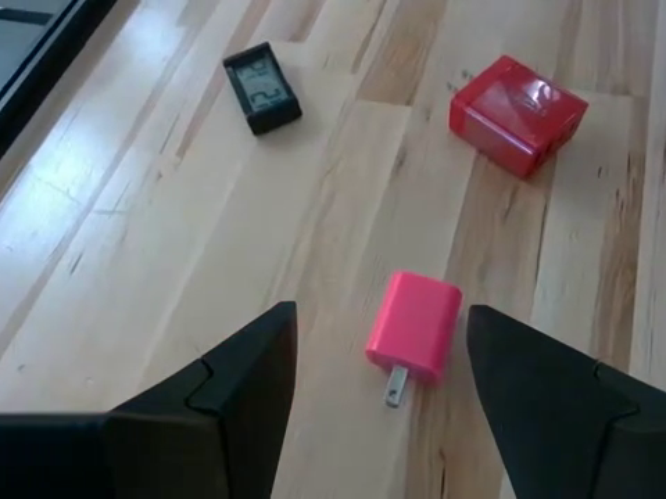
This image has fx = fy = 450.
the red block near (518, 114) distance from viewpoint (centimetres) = 23.5
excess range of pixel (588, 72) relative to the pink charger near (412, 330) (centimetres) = 8.4
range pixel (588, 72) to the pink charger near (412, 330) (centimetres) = 20.6
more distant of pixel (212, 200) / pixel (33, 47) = pixel (33, 47)
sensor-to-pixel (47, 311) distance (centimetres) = 26.3
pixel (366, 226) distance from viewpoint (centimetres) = 25.1
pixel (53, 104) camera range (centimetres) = 34.4
